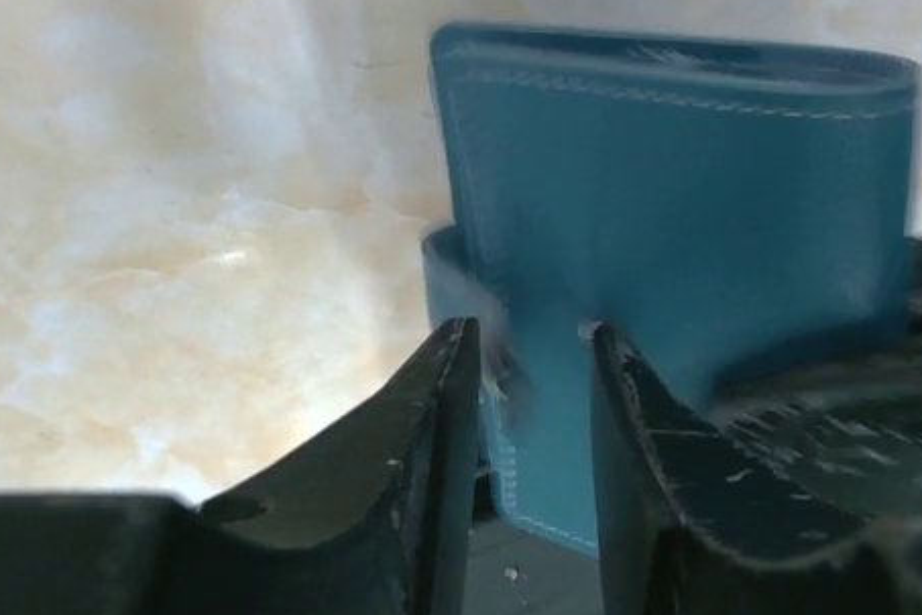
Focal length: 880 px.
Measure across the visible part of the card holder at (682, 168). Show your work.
Actual span ≈ 8.1 cm
Edges: (425, 282), (905, 308)
Apparent span = √((905 - 425)² + (308 - 282)²) = 481 px
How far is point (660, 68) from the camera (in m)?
0.12
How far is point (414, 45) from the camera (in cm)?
18.3
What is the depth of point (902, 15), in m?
0.22
